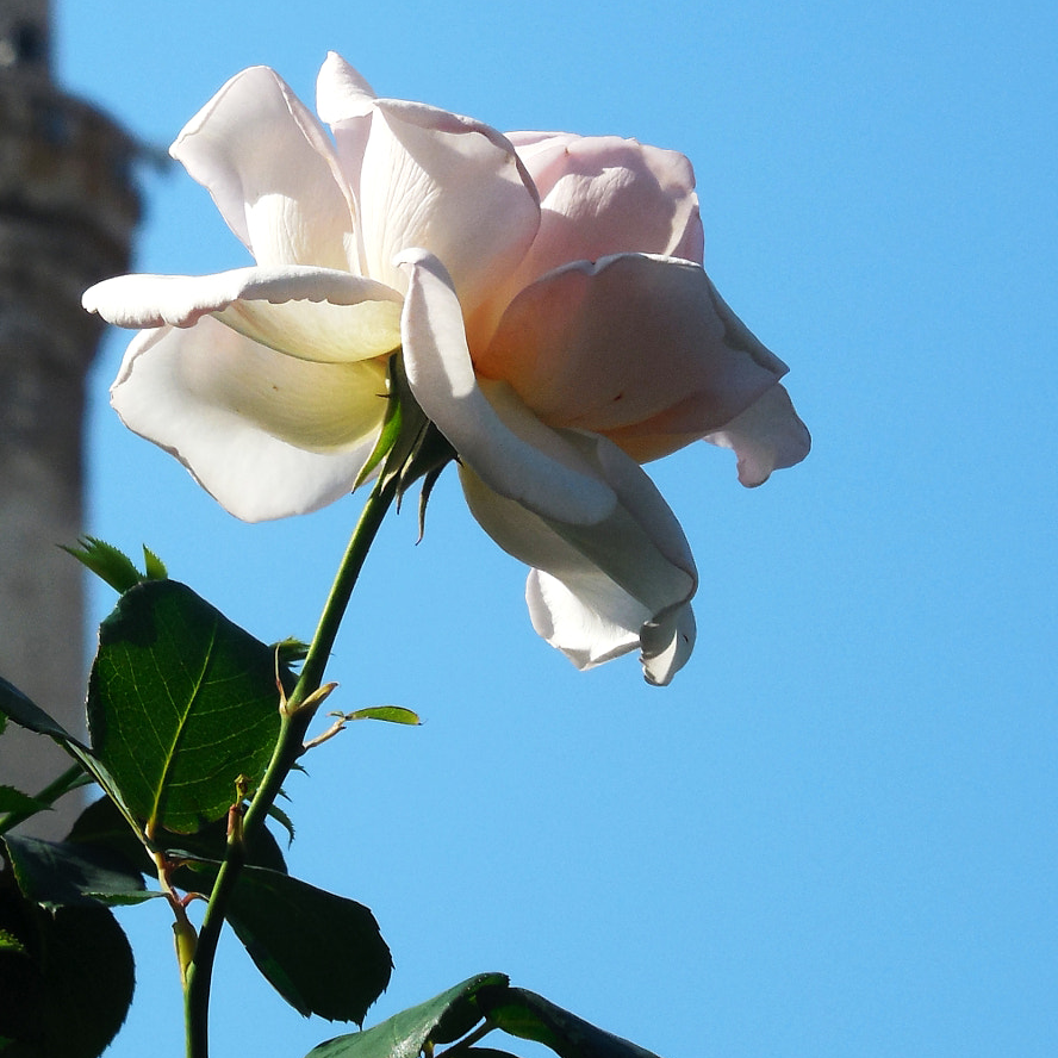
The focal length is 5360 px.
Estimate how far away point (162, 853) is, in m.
0.716
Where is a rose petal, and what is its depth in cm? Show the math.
Position in the image: (263, 310)
Edge pixels: (85, 292), (398, 319)
Size in the image = sqrt((398 - 85)^2 + (319 - 292)^2) = 314 px
Physical size ≈ 4.2 cm
Depth = focal length * physical size / size in the image = 5360 * 4.2 / 314 = 71.7 cm
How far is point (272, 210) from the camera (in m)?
0.733
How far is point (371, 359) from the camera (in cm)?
72.9
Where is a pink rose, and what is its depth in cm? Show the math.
Position in the image: (475, 331)
Edge pixels: (173, 150), (764, 478)
Size in the image = sqrt((764 - 173)^2 + (478 - 150)^2) = 676 px
Physical size ≈ 9.0 cm
Depth = focal length * physical size / size in the image = 5360 * 9.0 / 676 = 71.4 cm
